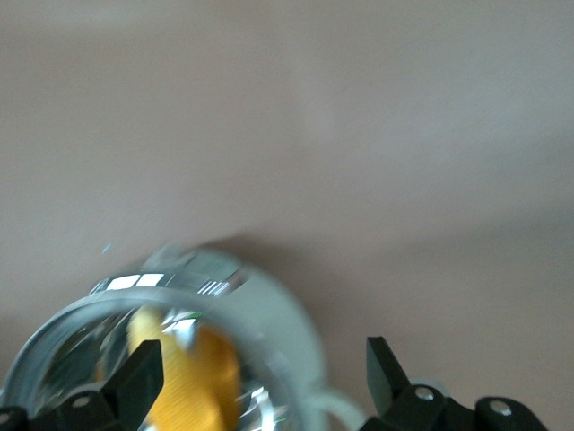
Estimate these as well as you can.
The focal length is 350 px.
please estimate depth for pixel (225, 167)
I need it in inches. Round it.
14 inches.

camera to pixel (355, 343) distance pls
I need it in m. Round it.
0.36 meters.

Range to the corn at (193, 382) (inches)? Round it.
10 inches.

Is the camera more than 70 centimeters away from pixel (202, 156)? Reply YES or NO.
NO.

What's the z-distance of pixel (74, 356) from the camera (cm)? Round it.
30 centimeters.

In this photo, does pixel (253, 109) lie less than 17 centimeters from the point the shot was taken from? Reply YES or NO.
NO.

